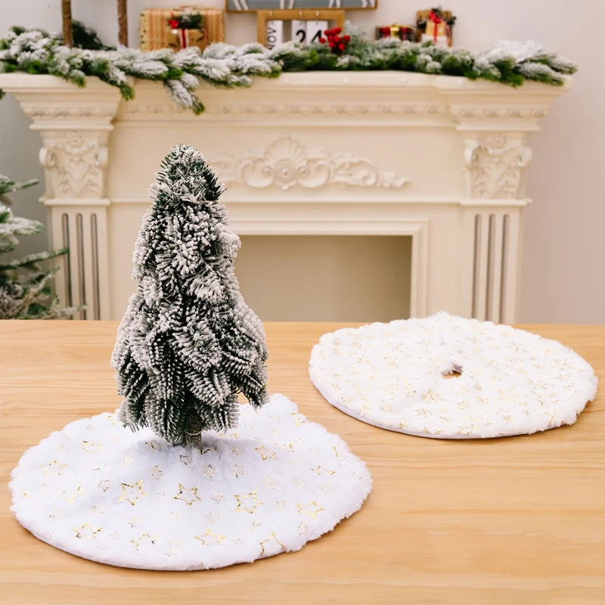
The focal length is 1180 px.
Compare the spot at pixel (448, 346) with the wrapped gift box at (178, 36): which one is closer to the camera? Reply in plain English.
The spot at pixel (448, 346) and the wrapped gift box at (178, 36) differ in depth, and the closer of them is the spot at pixel (448, 346).
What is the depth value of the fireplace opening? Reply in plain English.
The camera depth at the fireplace opening is 3.09 m.
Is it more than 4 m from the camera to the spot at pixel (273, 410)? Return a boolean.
false
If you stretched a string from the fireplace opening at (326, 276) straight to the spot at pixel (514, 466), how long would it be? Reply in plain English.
The fireplace opening at (326, 276) and the spot at pixel (514, 466) are 1.56 m apart.
